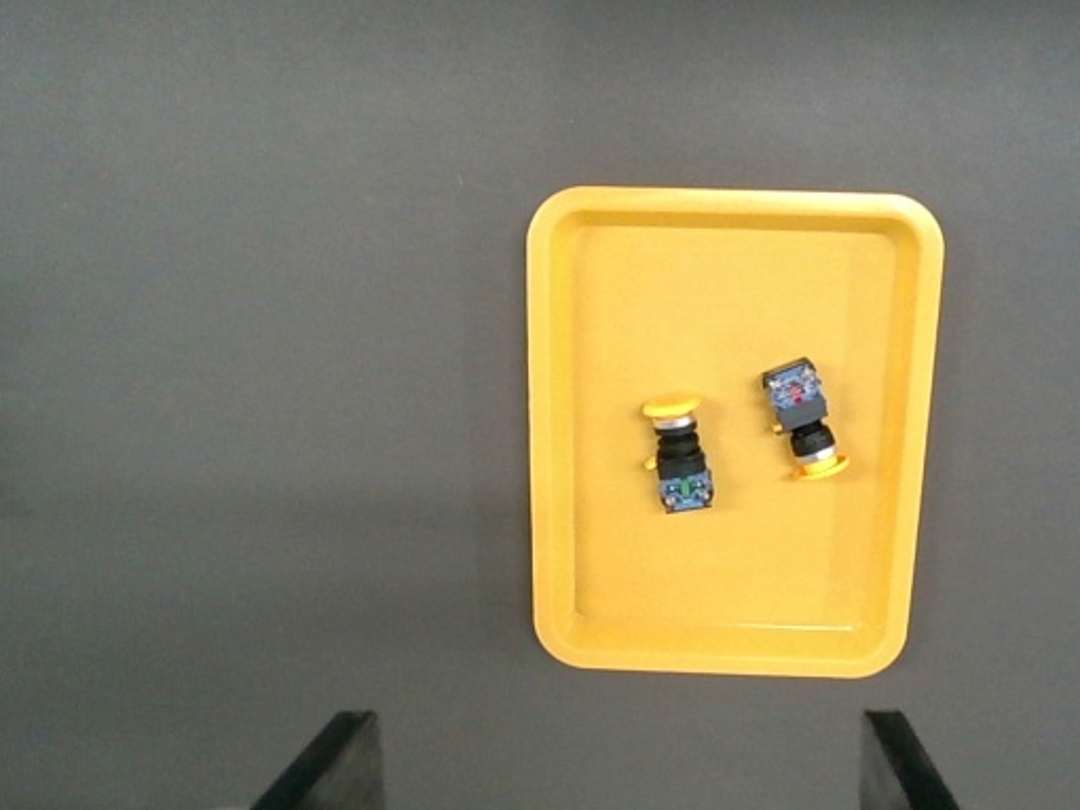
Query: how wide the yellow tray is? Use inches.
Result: about 10.4 in
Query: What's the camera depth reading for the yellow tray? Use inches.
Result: about 21.8 in
